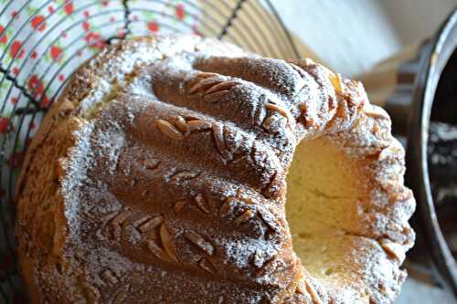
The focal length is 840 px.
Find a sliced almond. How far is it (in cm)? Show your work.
Location: (167, 243)
Edge pixels: (162, 223), (175, 261)
Apparent size = sqrt((175 - 162)**2 + (261 - 223)**2) = 40 px
Actual size ~ 1.8 cm
Depth = focal length * actual size / apparent size = 840 * 1.8 / 40 = 37.8 cm
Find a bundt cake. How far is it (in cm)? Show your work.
Location: (210, 183)
Edge pixels: (21, 178), (410, 192)
Apparent size = sqrt((410 - 21)**2 + (192 - 178)**2) = 389 px
Actual size ~ 17.8 cm
Depth = focal length * actual size / apparent size = 840 * 17.8 / 389 = 38.4 cm
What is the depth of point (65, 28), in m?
0.482
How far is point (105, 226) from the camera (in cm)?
37.3
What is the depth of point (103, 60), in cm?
41.0
